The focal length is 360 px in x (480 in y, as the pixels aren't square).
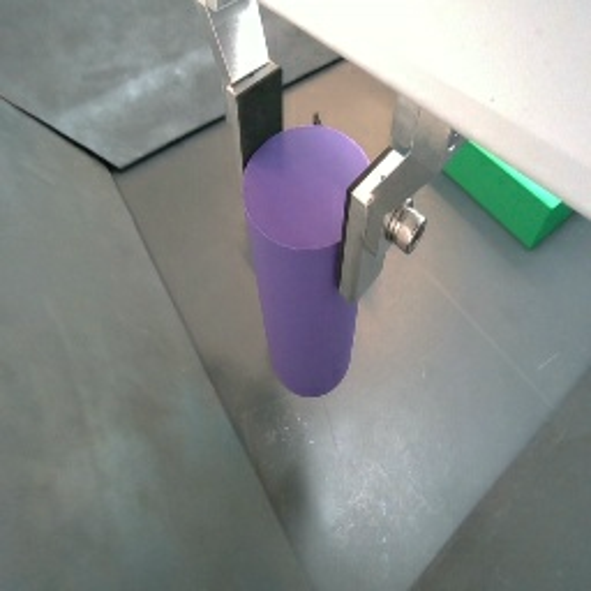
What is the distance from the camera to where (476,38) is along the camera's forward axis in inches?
2.39

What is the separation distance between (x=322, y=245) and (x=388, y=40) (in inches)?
2.25

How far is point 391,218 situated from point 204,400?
250 millimetres

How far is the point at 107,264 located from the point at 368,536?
0.305 m

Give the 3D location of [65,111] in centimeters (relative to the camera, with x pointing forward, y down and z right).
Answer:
(47.8, -18.5, -29.9)

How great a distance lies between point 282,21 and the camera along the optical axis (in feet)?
1.917

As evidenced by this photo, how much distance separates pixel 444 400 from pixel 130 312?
298 mm

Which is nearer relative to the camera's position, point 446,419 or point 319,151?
point 319,151

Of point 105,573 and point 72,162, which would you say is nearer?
point 105,573

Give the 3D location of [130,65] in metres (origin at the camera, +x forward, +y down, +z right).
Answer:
(0.505, -0.244, -0.224)

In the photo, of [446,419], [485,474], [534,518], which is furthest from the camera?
[446,419]

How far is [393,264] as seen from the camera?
412 mm

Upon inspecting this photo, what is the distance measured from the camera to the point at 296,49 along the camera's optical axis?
23.38 inches

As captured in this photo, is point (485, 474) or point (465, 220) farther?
point (465, 220)

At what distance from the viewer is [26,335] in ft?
0.820

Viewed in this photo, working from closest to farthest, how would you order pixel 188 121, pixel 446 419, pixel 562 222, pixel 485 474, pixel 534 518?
1. pixel 534 518
2. pixel 485 474
3. pixel 446 419
4. pixel 562 222
5. pixel 188 121

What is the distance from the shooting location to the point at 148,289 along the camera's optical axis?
14.67 inches

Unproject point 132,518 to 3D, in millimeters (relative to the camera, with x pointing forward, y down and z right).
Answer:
(215, 101, -94)

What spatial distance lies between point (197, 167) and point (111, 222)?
138 mm

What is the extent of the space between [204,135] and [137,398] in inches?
14.08

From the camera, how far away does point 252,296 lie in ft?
1.306

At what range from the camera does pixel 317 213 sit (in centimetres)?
12.9

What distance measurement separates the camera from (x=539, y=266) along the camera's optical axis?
404 mm
